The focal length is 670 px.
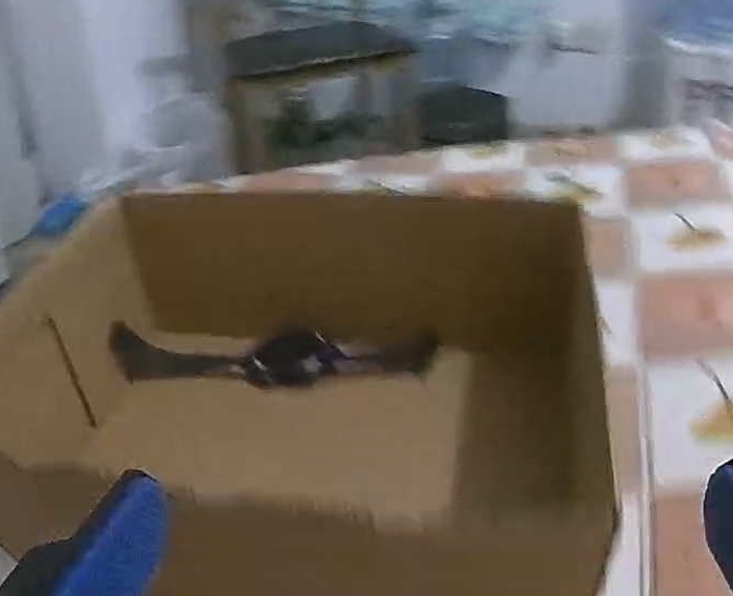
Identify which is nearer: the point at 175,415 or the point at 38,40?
the point at 175,415

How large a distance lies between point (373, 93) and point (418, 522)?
168.8cm

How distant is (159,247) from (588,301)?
28.5cm

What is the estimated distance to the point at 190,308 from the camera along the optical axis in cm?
46.6

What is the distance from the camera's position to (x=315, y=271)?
427 millimetres

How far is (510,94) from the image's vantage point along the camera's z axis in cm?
192.1

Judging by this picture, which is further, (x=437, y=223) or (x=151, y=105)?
(x=151, y=105)

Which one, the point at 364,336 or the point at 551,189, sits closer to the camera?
the point at 364,336

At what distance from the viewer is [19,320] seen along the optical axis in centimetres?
32.7

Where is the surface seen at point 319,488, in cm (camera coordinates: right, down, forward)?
(-2.6, 10.3, 35.3)

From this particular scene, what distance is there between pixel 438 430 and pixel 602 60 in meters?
1.734

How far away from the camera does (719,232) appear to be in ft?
1.587

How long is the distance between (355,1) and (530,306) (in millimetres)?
1411

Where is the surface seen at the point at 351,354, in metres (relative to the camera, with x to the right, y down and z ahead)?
(-0.010, 0.036, 0.431)

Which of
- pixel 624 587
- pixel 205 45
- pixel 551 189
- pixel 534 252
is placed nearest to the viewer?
pixel 624 587

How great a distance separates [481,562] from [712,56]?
169.3 cm

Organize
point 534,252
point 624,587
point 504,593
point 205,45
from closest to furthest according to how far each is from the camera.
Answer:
1. point 504,593
2. point 624,587
3. point 534,252
4. point 205,45

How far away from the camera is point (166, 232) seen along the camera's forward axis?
1.429ft

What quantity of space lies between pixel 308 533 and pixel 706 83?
5.661ft

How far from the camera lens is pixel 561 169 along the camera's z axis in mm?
635

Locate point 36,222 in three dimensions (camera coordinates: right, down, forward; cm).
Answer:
(-93.5, -20.6, 172.4)

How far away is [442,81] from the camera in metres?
1.818

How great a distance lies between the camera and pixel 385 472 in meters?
0.357
